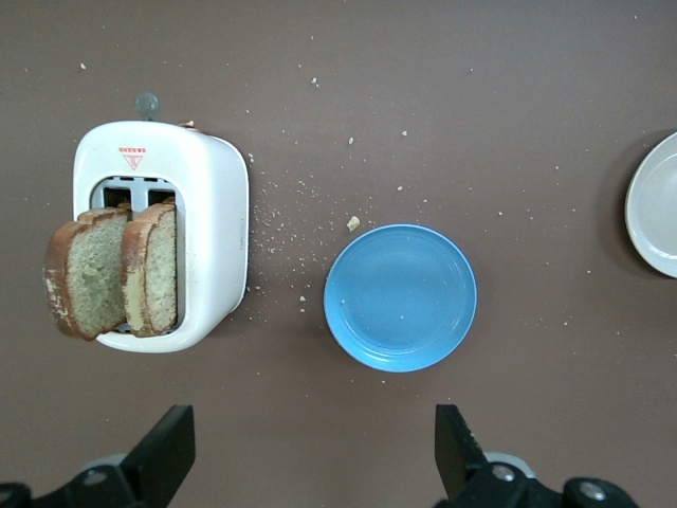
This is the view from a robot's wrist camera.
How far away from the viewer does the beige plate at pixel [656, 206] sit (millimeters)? about 516 millimeters
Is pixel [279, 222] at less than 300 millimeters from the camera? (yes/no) no
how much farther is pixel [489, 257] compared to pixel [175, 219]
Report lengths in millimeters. about 168 millimeters
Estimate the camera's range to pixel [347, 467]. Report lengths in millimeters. about 597 millimeters
